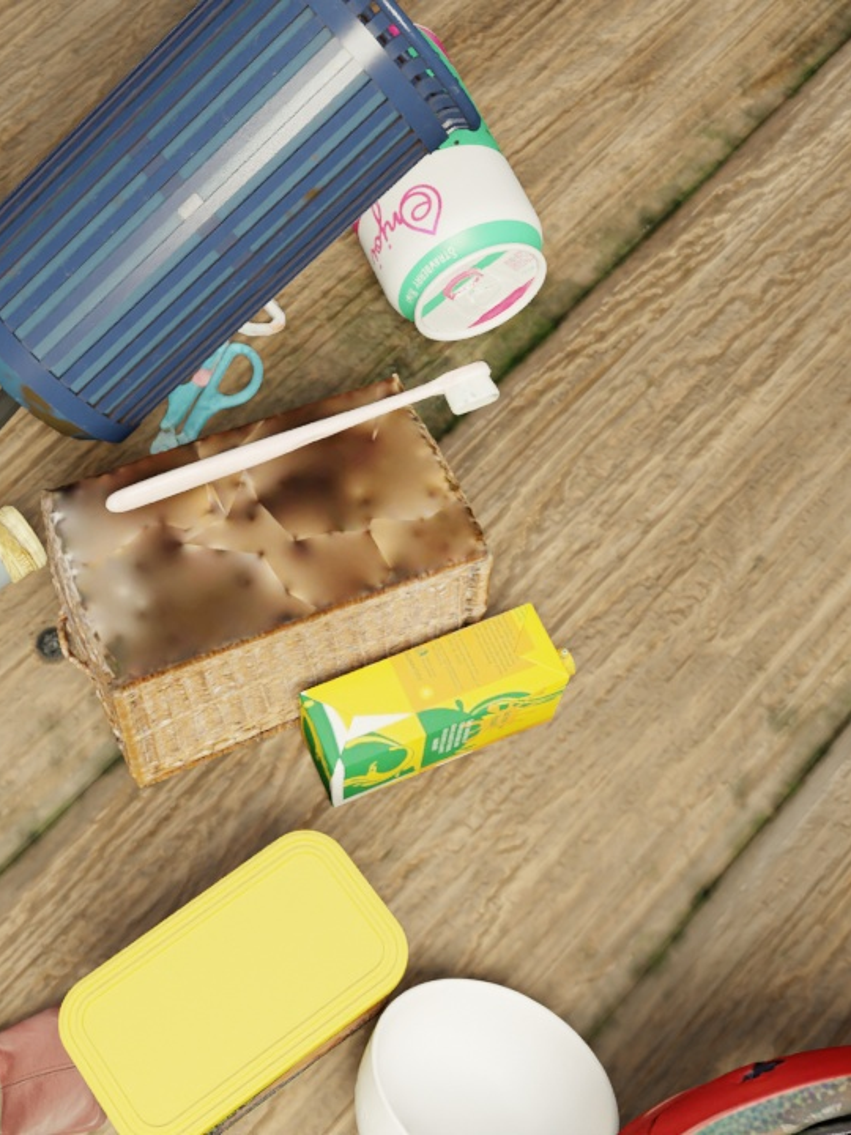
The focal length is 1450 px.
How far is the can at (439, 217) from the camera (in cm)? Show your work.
Edges: (417, 163), (509, 320)
Physical size across the line of sight ≈ 9.9 cm
Size in pixels = √((509 − 417)² + (320 − 163)²) = 182 px
Depth = focal length × physical size ÷ size in pixels = 1450 × 9.9 ÷ 182 = 78.9 cm
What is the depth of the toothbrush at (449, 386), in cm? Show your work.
Edges: (112, 511), (492, 378)
Physical size across the line of sight ≈ 17.6 cm
Size in pixels = √((492 − 112)² + (511 − 378)²) = 403 px
Depth = focal length × physical size ÷ size in pixels = 1450 × 17.6 ÷ 403 = 63.3 cm
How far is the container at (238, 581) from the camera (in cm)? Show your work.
Edges: (61, 653), (455, 478)
Physical size across the line of sight ≈ 20.1 cm
Size in pixels = √((455 − 61)² + (653 − 478)²) = 431 px
Depth = focal length × physical size ÷ size in pixels = 1450 × 20.1 ÷ 431 = 67.6 cm
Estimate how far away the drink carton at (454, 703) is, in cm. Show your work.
Edges: (311, 753), (569, 652)
Physical size across the line of sight ≈ 12.9 cm
Size in pixels = √((569 − 311)² + (753 − 652)²) = 277 px
Depth = focal length × physical size ÷ size in pixels = 1450 × 12.9 ÷ 277 = 67.5 cm
